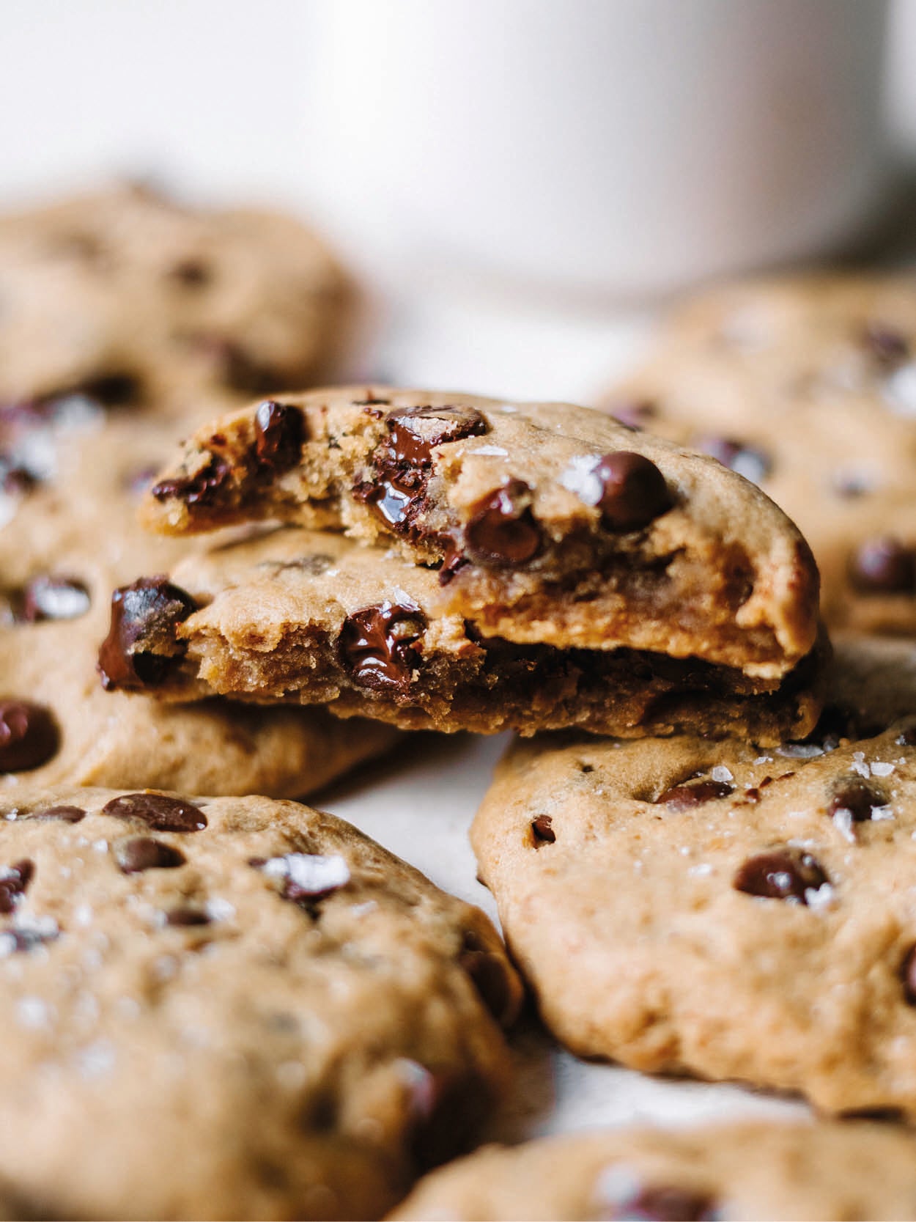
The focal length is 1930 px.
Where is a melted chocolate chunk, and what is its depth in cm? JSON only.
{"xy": [412, 461], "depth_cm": 19.2}
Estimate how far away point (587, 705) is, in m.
0.193
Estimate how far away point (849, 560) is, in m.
0.228
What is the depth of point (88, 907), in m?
0.174
